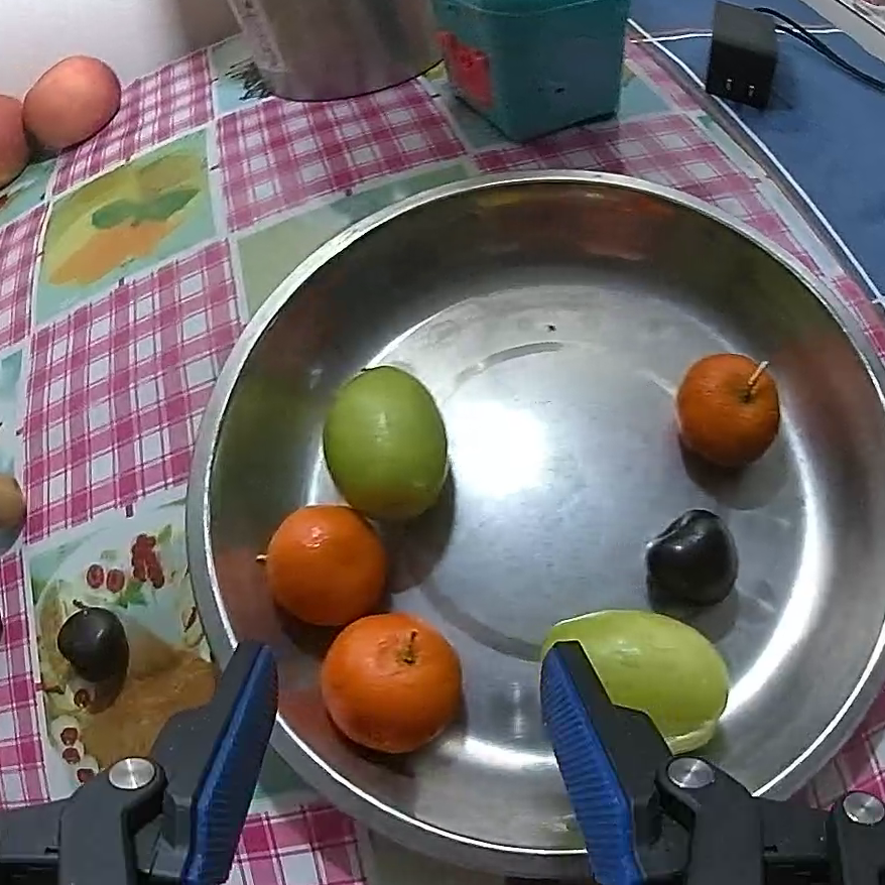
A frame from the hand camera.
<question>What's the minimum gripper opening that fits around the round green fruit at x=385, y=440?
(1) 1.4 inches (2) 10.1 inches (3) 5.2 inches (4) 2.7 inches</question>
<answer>(1)</answer>
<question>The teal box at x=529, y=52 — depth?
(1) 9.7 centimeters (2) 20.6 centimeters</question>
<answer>(2)</answer>
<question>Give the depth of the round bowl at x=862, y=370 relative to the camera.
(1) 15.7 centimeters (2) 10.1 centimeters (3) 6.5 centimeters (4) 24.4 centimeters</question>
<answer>(1)</answer>
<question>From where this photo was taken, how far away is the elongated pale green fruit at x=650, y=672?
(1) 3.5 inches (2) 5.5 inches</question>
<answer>(2)</answer>
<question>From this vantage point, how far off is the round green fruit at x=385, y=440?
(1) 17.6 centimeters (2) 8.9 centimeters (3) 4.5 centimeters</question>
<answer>(1)</answer>
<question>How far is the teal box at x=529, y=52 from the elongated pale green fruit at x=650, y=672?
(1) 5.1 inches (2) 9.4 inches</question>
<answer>(2)</answer>
